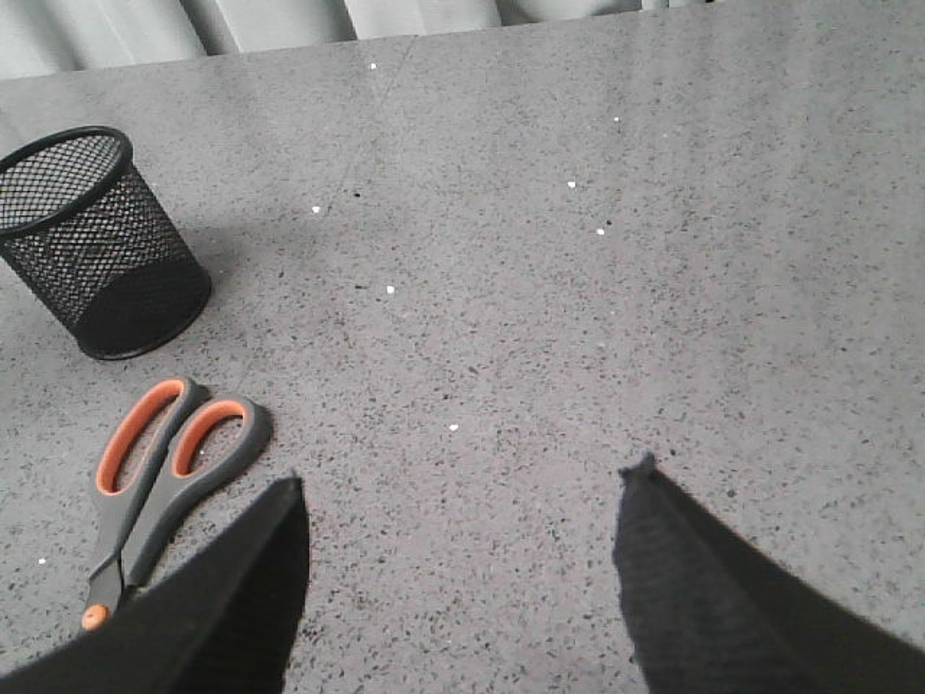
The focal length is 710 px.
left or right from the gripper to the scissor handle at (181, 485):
left
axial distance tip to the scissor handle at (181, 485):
18 cm
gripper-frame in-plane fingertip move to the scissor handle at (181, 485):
left 13 cm, then down 10 cm
